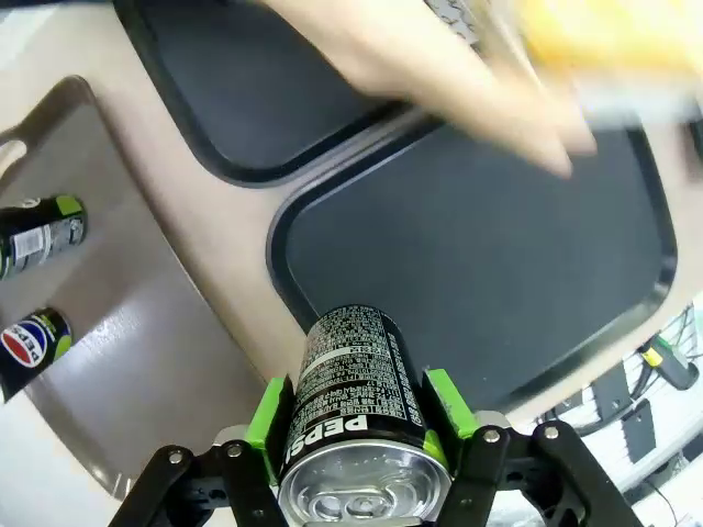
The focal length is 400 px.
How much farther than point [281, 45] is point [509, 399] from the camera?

8.2 cm

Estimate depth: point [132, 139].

28.1 cm

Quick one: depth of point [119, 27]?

25.3 cm

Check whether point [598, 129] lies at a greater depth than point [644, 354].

no

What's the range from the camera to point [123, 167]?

28.4 cm

